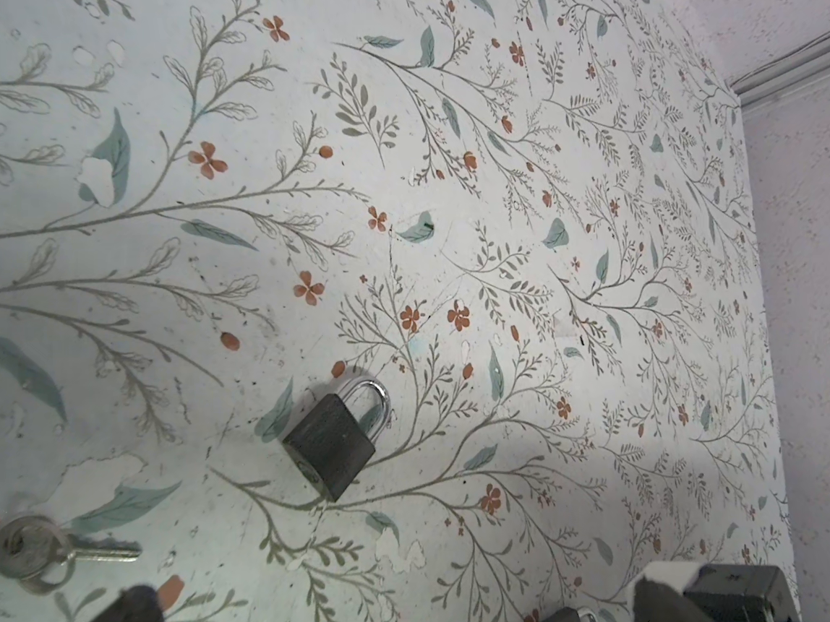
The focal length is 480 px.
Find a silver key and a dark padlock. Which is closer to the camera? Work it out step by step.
Silver key: at (27, 547), depth ≈ 14.3 cm
Dark padlock: at (331, 448), depth ≈ 19.6 cm
Comparison: 14.3 < 19.6
Closer to the camera: silver key
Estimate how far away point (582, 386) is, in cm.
33.8
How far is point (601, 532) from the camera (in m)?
0.327
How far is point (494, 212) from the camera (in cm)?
30.5
